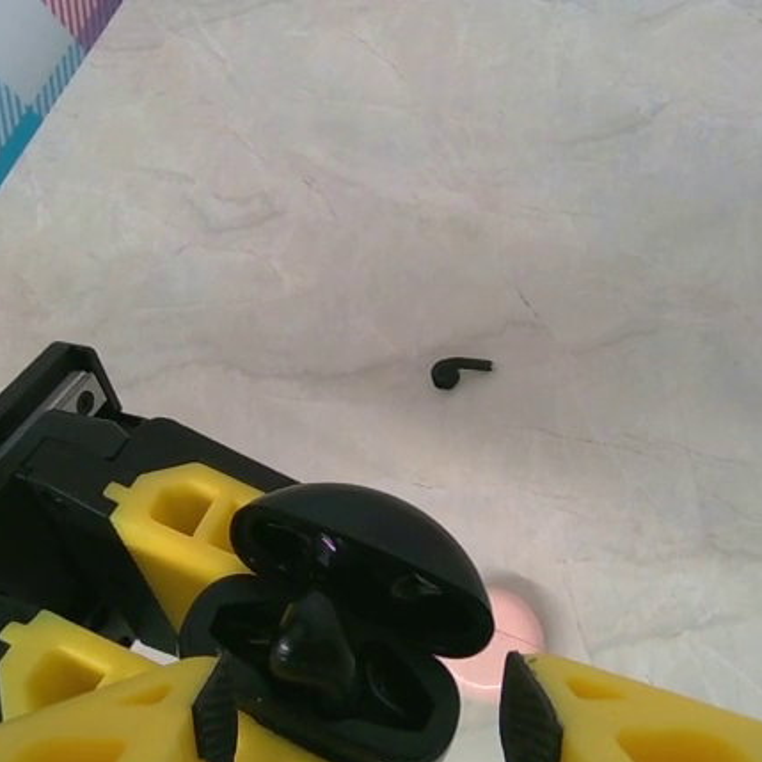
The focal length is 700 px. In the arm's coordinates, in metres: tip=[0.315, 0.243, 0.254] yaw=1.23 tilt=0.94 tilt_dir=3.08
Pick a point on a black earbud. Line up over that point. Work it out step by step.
Black earbud: pixel (311, 643)
Where the gripper would land: (421, 702)
Gap right in the picture: about -0.014 m
Gap up in the picture: about 0.009 m
Picture right, in the arm's axes = (cos(yaw), sin(yaw)) = (cos(1.23), sin(1.23)) = (0.334, 0.942)
Picture up, in the arm's axes = (-sin(yaw), cos(yaw)) = (-0.942, 0.334)
Move = gap right * picture right + gap up * picture up = -0.014 * (0.334, 0.942) + 0.009 * (-0.942, 0.334) = (-0.013, -0.010) m
New position = tip + move = (0.315, 0.243) + (-0.013, -0.010) = (0.302, 0.233) m
Length of the move = sqrt((-0.013)^2 + (-0.010)^2) = 0.016 m
Already lined up (within 0.02 m)? 0.016 < 0.02, so yes
